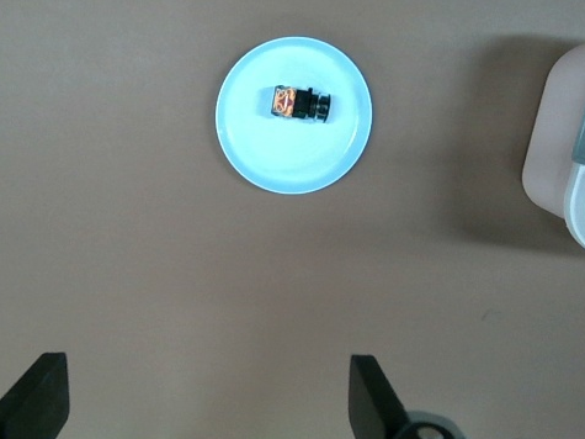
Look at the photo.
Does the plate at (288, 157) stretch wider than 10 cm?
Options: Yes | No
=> Yes
